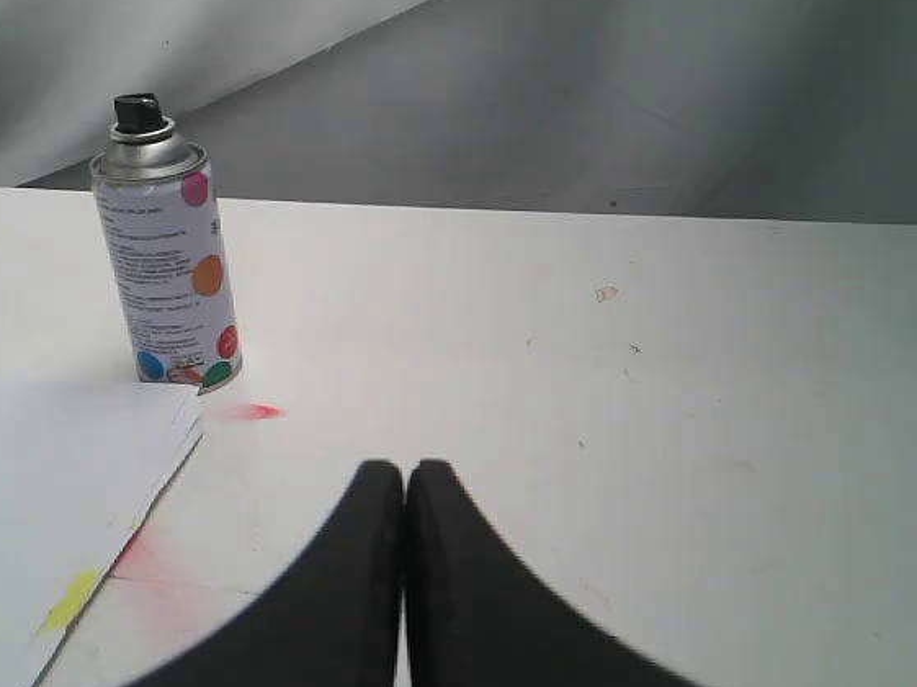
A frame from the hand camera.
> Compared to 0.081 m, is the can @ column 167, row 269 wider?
No
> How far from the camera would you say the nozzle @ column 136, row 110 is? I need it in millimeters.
Somewhere near 395 mm.
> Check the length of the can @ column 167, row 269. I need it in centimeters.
It measures roughly 16.1 cm.
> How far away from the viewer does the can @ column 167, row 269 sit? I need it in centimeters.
Somewhere near 42.2 cm.
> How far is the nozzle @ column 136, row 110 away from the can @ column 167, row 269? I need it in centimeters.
8.0 cm
